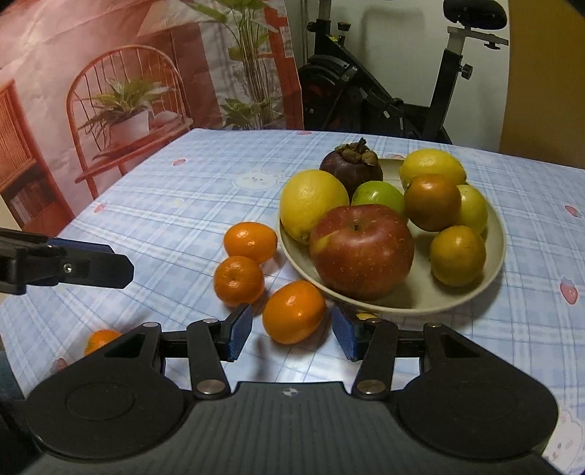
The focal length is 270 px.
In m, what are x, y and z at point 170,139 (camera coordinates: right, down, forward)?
(-0.412, -0.352, 0.846)

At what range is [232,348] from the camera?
0.307 feet

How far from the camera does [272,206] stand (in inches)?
11.21

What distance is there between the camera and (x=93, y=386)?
0.04m

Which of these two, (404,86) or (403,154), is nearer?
(403,154)

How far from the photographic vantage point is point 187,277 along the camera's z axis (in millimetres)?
226

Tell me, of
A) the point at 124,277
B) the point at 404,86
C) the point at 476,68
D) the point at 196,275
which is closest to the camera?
the point at 124,277

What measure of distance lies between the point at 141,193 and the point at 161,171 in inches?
2.78

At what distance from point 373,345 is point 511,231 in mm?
233

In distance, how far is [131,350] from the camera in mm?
69

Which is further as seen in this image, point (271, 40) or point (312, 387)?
point (271, 40)

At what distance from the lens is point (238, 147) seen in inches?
17.20

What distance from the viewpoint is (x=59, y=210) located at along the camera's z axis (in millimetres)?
663

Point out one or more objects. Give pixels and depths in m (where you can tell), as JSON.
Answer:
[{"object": "beige plate", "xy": [421, 305]}, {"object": "printed backdrop", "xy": [110, 91], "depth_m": 0.623}, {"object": "red apple", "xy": [362, 252], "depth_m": 0.143}, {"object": "mangosteen", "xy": [351, 164], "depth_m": 0.225}]

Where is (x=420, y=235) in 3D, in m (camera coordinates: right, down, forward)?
(0.113, -0.005, 0.216)

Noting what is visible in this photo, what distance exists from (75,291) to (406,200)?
33.8 centimetres

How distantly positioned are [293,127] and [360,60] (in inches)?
20.91

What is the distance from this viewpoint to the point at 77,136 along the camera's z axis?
0.62m
